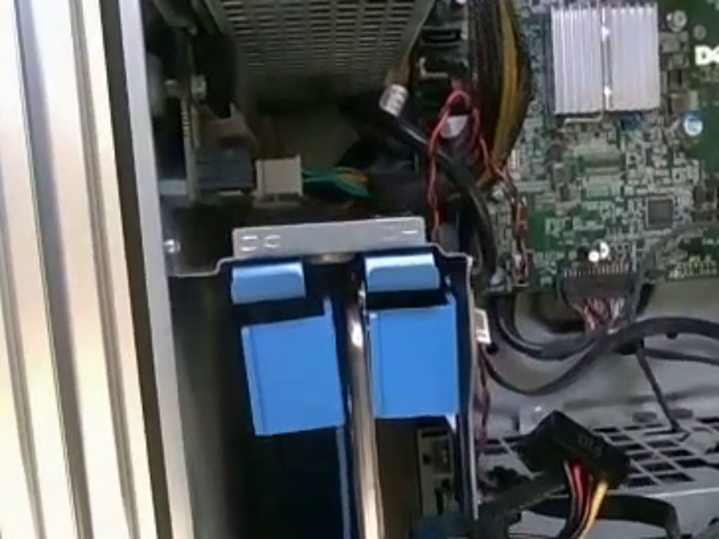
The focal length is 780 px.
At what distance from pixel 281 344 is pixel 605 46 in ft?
0.67

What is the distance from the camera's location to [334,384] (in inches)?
7.20

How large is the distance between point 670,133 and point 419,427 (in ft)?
0.65

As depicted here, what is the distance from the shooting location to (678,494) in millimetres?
247

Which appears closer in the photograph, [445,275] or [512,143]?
[445,275]

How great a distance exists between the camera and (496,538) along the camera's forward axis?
14.3 cm

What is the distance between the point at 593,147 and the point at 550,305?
67 millimetres

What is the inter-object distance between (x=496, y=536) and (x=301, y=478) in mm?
193

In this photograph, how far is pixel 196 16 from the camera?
0.19 m

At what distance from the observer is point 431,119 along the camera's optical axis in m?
0.31

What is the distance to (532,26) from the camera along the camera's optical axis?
314 millimetres

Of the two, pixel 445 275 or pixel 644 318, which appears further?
pixel 644 318

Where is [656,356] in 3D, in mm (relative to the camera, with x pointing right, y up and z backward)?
(130, -38, -334)

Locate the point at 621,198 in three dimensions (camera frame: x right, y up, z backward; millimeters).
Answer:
(108, 29, -320)

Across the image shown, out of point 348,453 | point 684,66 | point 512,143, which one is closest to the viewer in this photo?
point 348,453

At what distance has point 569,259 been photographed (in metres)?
0.32

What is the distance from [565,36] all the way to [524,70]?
2.71 inches

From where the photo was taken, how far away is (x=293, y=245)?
180 millimetres

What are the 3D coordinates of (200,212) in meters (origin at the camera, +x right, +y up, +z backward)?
(-0.039, 0.014, -0.197)

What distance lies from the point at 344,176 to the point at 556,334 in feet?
0.42

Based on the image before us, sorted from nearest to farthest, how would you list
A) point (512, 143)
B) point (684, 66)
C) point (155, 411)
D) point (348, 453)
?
point (155, 411) < point (348, 453) < point (512, 143) < point (684, 66)

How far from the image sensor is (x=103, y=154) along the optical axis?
33.0 cm

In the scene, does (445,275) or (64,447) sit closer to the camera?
(445,275)
